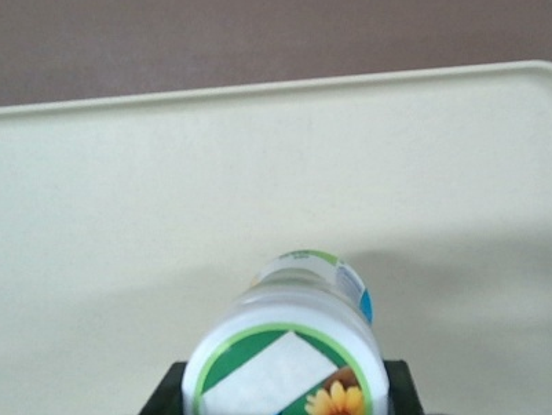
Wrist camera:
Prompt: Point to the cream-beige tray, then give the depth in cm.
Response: (x=43, y=224), 30.7cm

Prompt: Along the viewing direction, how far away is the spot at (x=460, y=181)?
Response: 27.9cm

